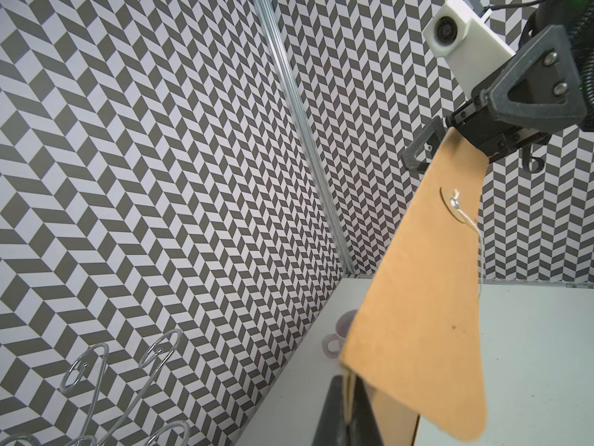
**What depth would a depth sensor at the camera report for the spot at column 300, row 104 in cm? Answer in a sentence.**
The distance from the camera to the spot at column 300, row 104 comes out to 73.0 cm.

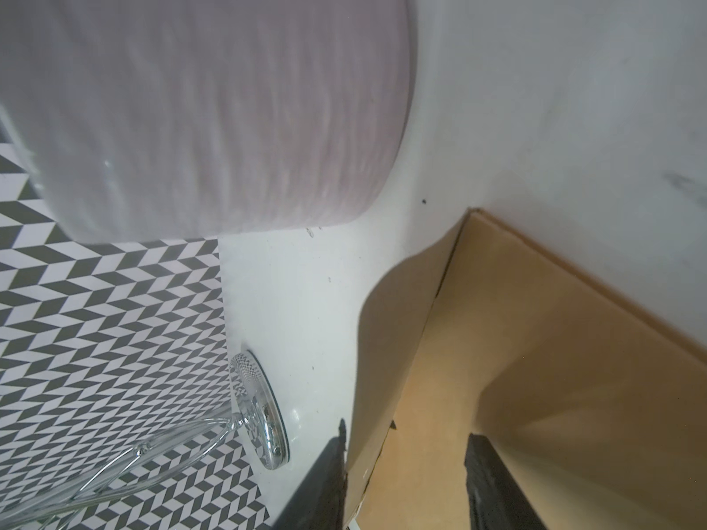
**What depth would a depth sensor at the camera report for the spot at column 604, row 432 in cm? Answer in a sentence.**
The distance from the camera to the spot at column 604, row 432 comes out to 5.9 cm.

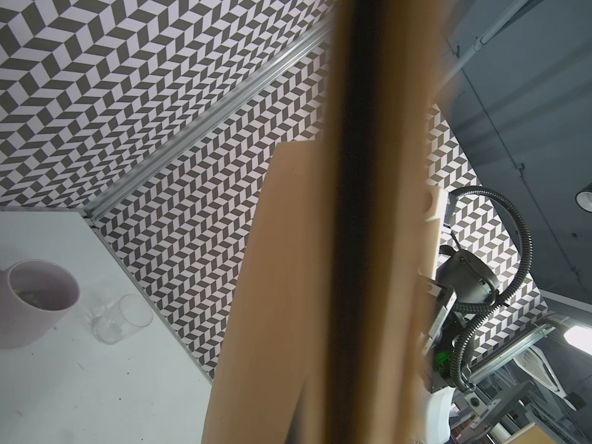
**What depth would a depth sensor at the camera report for the spot at column 140, row 103 in cm? Answer in a sentence.**
The distance from the camera to the spot at column 140, row 103 comes out to 51.2 cm.

